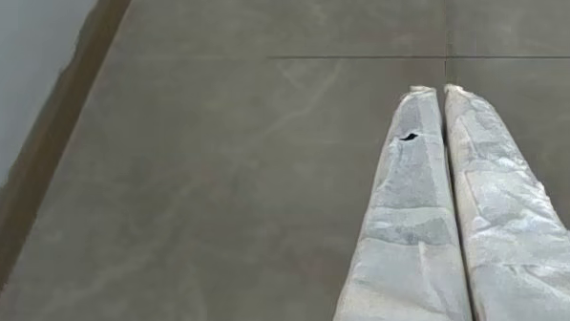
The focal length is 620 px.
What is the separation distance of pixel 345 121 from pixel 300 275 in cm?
26.7

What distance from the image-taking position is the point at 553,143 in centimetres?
88.5

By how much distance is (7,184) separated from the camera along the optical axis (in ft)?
2.998

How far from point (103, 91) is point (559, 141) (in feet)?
2.425

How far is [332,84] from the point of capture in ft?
3.361

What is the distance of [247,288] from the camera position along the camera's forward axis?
0.825 m

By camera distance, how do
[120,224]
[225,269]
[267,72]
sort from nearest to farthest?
[225,269] < [120,224] < [267,72]

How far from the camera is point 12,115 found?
3.037 feet

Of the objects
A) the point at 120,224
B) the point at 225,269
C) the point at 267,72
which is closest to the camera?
the point at 225,269

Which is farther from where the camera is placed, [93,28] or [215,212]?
[93,28]

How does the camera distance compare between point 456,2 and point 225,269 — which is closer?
point 225,269

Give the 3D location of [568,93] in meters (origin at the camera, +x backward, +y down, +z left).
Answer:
(-0.939, -0.107, -0.453)

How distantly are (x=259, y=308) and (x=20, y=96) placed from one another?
0.457 meters

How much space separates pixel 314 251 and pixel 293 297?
69 millimetres

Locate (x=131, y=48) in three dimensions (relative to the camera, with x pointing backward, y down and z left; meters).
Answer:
(-1.149, -0.198, 0.266)

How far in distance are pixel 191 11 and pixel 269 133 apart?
0.347m

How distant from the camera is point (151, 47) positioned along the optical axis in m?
1.142

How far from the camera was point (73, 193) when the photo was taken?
0.965 m

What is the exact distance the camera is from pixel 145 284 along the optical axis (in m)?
0.854

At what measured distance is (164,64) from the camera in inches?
43.66

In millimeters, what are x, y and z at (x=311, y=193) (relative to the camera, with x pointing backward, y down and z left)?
(-899, 47, -40)

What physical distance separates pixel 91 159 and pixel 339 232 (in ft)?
1.334

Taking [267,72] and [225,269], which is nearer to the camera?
[225,269]
